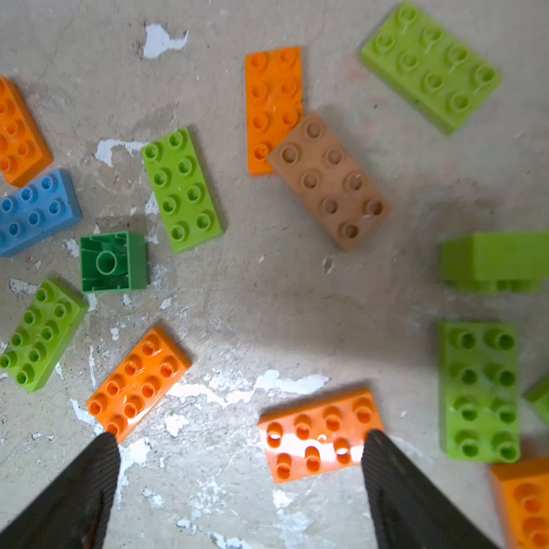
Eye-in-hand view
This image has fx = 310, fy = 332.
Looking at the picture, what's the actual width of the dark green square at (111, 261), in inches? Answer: approximately 1.5 in
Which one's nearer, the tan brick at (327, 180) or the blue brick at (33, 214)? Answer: the tan brick
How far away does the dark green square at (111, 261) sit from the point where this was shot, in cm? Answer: approximately 18.6 cm
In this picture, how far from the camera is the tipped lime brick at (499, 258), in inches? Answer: approximately 5.2 in
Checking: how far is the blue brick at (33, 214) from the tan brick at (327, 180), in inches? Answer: approximately 7.1 in
